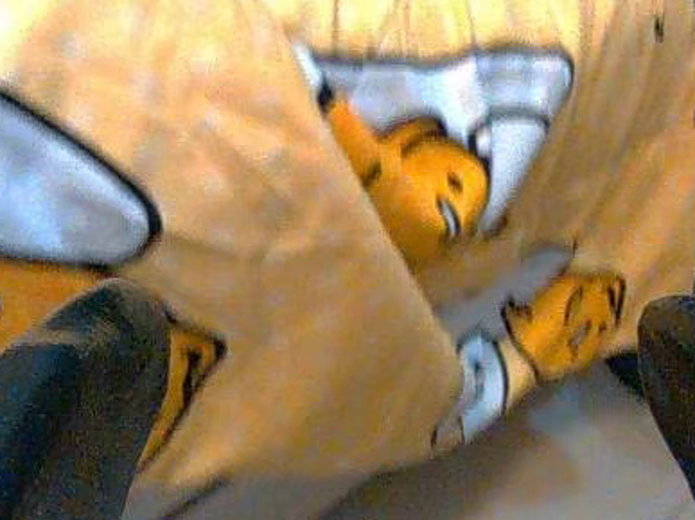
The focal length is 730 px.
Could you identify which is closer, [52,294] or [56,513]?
[56,513]

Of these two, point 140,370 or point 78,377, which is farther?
point 140,370

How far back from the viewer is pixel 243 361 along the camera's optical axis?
1.138 ft

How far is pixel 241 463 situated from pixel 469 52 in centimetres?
26.3

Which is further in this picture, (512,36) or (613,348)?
(613,348)

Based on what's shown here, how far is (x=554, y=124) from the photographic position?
464 millimetres

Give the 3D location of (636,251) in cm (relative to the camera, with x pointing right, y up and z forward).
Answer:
(26.5, 0.7, 67.6)

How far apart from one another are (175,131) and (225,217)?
41 mm

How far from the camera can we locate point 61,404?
7.0 cm

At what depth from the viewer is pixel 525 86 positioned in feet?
1.455

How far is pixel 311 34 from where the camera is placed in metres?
0.376

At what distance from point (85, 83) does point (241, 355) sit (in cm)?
13.9

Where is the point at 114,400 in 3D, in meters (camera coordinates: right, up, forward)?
(-0.027, -0.016, 0.084)

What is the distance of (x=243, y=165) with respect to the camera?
0.304 m

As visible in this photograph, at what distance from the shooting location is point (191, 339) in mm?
329

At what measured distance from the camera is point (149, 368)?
99mm

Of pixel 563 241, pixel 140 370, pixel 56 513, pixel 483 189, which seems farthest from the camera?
pixel 563 241

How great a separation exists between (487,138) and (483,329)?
262 mm

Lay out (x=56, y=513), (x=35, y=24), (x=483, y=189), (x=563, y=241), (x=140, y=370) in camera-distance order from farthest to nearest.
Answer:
(x=563, y=241), (x=483, y=189), (x=35, y=24), (x=140, y=370), (x=56, y=513)

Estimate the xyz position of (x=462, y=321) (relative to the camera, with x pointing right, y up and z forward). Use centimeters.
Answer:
(9.7, -5.3, 62.6)

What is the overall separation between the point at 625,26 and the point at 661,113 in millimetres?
120

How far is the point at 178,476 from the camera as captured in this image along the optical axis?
37.2cm

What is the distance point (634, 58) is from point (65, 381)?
0.545m
